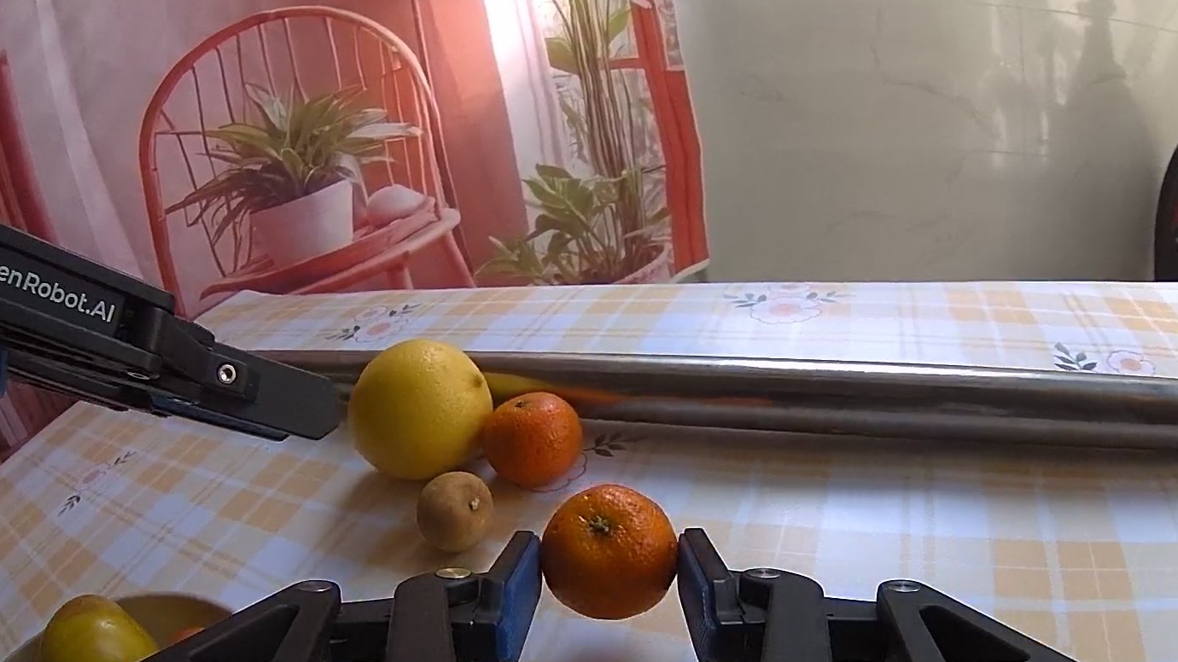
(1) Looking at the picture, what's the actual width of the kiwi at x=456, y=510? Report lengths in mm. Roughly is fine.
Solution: I'd put it at 27 millimetres.
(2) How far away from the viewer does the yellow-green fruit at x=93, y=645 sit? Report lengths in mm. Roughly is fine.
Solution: It's 136 millimetres away.
